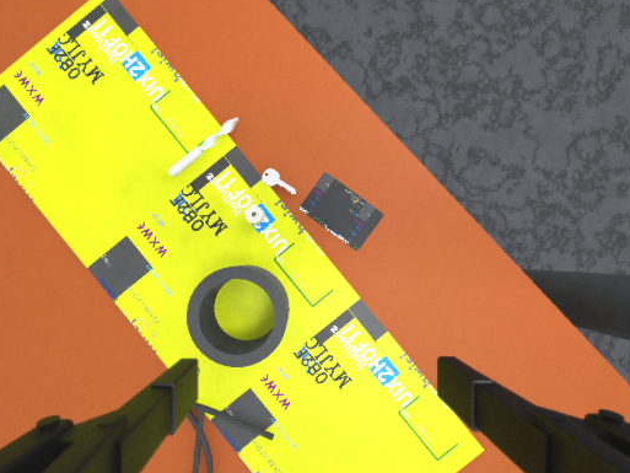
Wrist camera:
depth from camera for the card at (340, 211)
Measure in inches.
13.0
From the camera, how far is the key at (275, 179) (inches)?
12.7
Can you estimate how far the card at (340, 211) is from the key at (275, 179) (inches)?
3.3
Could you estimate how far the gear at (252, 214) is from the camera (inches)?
12.3
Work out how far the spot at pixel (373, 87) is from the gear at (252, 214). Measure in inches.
34.9
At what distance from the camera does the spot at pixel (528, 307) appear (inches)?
13.1
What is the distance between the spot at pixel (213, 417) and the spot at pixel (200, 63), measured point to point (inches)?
16.4
